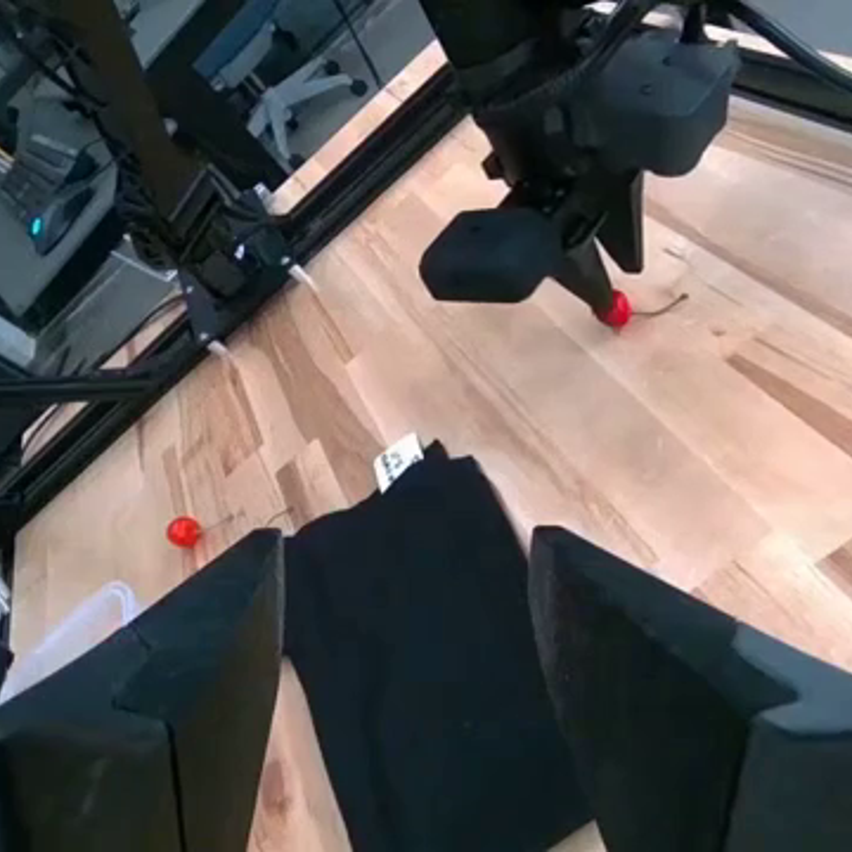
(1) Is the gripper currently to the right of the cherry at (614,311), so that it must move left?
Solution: No
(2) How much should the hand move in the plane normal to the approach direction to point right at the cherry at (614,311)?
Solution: Right: 0.147 m; down: 0.039 m
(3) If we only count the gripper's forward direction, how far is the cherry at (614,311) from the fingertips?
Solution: ~0.349 m
